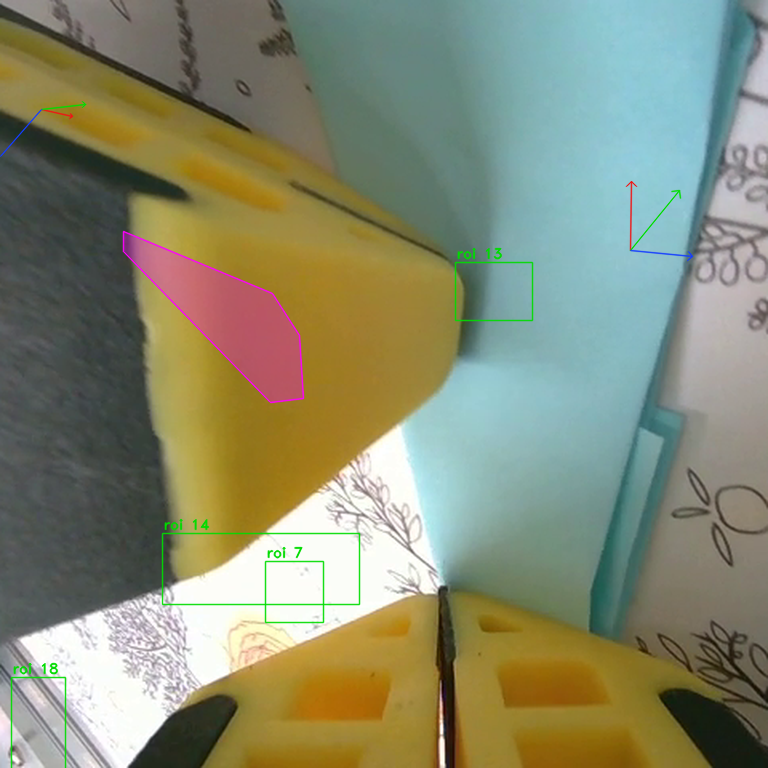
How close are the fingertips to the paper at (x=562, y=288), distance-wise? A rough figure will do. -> ~5 cm
